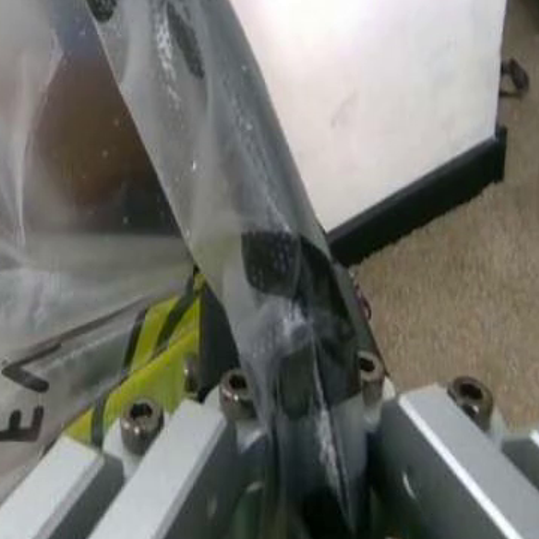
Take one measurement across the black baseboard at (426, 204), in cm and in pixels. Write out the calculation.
Actual size ≈ 4.8 cm
Edges: (413, 183), (435, 217)
Size in pixels = √((435 − 413)² + (217 − 183)²) = 40 px
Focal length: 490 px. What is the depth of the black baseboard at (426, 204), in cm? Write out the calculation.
Depth = focal length × actual size / size in pixels = 490 × 4.8 / 40 = 58.8 cm
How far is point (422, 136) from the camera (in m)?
0.508
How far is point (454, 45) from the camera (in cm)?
46.4
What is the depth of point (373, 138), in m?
0.489
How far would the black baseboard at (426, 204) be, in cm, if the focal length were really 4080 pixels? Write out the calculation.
Depth = focal length × actual size / size in pixels = 4080 × 4.8 / 40 = 489.6 cm
